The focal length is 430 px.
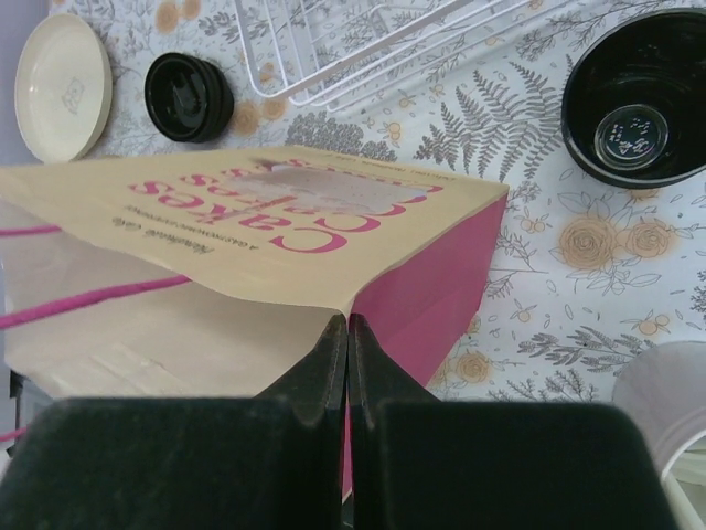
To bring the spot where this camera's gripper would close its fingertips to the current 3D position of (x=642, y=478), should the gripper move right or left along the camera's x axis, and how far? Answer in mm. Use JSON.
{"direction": "right", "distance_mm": 22}

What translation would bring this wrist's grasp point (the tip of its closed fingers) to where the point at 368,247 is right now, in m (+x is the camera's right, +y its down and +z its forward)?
(0.008, -0.029, 0.041)

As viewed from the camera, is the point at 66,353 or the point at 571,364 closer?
the point at 66,353

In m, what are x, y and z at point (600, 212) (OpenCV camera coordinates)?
(0.195, -0.045, 0.339)

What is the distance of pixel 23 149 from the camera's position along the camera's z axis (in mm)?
651

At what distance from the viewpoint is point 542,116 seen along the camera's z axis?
353mm

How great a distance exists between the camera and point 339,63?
300 mm

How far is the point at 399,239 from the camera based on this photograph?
201 mm

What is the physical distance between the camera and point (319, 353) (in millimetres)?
106

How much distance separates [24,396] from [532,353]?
2.540 ft

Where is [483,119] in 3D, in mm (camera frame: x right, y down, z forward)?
(113, -130, 373)

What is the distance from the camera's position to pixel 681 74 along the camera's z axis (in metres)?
0.253

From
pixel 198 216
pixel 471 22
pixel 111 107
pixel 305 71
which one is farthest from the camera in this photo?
pixel 111 107

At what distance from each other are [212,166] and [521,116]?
0.253 meters

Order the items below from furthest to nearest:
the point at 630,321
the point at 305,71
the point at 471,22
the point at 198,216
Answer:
the point at 305,71
the point at 471,22
the point at 630,321
the point at 198,216

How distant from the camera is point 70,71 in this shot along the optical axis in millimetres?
599

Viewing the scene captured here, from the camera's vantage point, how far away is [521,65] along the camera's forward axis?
35.8cm

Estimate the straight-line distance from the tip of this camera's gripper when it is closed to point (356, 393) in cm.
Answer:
6.5

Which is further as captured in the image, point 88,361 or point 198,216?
point 88,361

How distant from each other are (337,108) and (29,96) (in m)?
0.500

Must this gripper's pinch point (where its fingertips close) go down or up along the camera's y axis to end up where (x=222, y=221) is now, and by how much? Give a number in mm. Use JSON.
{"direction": "up", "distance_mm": 42}

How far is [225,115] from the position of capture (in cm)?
47.2

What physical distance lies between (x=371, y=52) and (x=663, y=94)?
19.5cm

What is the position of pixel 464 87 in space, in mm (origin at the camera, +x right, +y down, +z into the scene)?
(98, -160, 379)

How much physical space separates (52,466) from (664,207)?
1.281ft

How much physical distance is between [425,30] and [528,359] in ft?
1.004

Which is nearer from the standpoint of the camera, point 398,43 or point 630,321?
point 630,321
